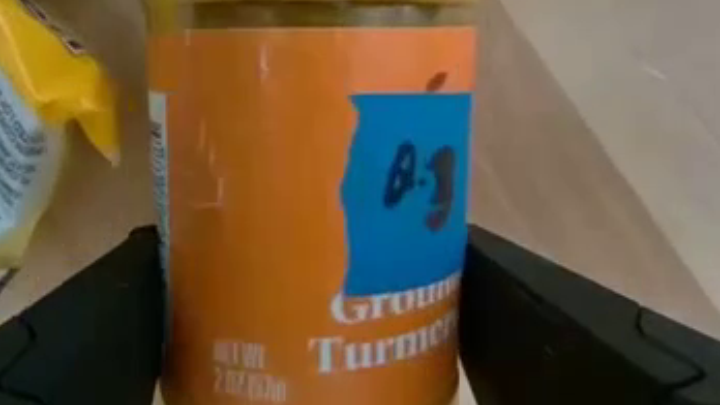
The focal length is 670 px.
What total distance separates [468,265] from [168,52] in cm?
5.2

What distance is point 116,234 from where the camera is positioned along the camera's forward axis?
0.11 meters

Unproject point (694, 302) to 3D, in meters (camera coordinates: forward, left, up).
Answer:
(0.119, -0.053, -0.016)

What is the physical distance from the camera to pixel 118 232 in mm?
113

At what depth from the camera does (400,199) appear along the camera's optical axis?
2.95 inches

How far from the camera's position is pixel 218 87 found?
0.227 feet

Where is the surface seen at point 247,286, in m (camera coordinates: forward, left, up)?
(0.074, 0.013, -0.009)

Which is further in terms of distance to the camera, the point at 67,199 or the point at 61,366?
the point at 67,199

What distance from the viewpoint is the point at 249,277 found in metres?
0.07

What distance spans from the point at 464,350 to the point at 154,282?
47 mm

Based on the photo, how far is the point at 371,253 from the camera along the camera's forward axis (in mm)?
75

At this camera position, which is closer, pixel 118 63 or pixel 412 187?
pixel 412 187

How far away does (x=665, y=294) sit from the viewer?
118mm

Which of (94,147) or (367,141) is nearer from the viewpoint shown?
(367,141)

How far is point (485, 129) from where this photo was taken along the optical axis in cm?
11.0

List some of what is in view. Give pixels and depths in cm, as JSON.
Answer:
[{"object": "turmeric spice jar", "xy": [311, 174], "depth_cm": 7.0}]

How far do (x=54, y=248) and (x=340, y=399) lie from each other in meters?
0.06
